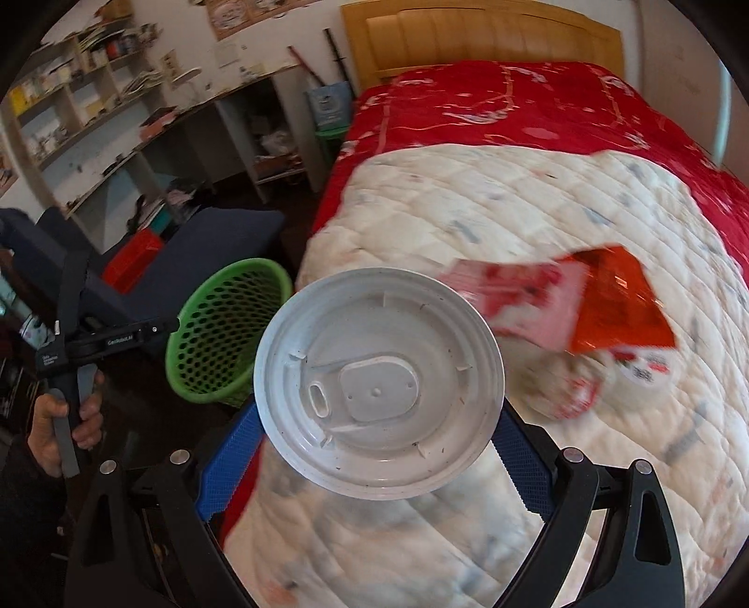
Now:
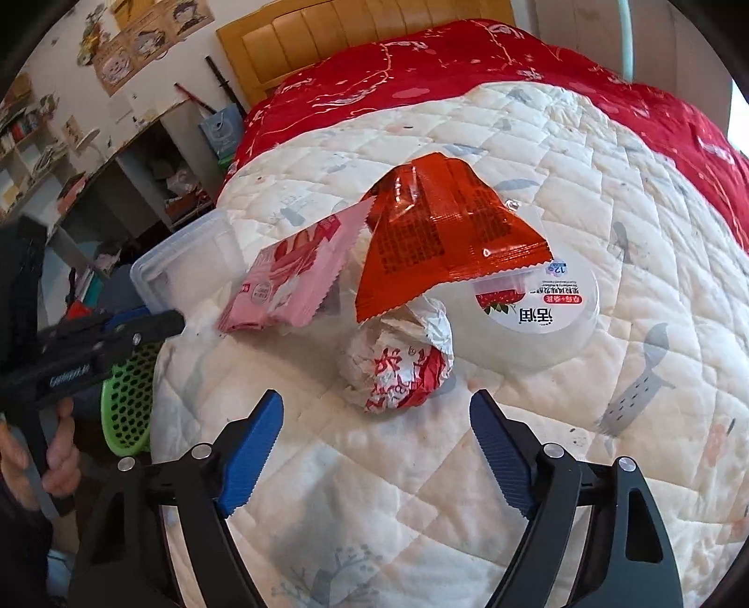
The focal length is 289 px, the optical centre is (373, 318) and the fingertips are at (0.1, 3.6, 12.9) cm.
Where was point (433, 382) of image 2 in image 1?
[592, 404]
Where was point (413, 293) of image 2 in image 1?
[606, 345]
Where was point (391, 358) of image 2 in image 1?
[582, 382]
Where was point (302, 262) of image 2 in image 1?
[529, 295]
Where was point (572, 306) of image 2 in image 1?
[662, 374]
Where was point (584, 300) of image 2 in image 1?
[668, 372]
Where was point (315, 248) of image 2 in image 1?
[543, 288]
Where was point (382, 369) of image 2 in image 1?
[577, 388]
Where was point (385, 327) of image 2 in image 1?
[584, 362]
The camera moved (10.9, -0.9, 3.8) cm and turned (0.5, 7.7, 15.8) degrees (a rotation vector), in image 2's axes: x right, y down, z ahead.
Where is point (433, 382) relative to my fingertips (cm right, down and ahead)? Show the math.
In image 1: (592, 404)
Lens distortion: too large to triangulate
Depth by eye ≈ 12.7 cm
Right of the camera = (x - centre x) · depth / focal length = (433 - 373) · 12.7 / 289 = 2.6 cm
Down from the camera = (y - centre y) · depth / focal length = (382 - 318) · 12.7 / 289 = 2.8 cm
From the fingertips = (right, down, depth) - fingertips = (2.6, 2.8, 12.7) - (0.1, 3.6, 12.9) = (2.5, -0.8, -0.2) cm
Is that point where the fingertips would close? maybe
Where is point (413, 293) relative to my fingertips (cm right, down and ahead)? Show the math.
In image 1: (606, 345)
Lens distortion: too large to triangulate
Depth by eye ≈ 11.4 cm
Right of the camera = (x - centre x) · depth / focal length = (413 - 373) · 11.4 / 289 = 1.6 cm
Down from the camera = (y - centre y) · depth / focal length = (293 - 318) · 11.4 / 289 = -1.0 cm
From the fingertips = (right, down, depth) - fingertips = (1.6, -1.0, 11.4) - (0.1, 3.6, 12.9) = (1.5, -4.6, -1.5) cm
Is that point where the fingertips would close? no
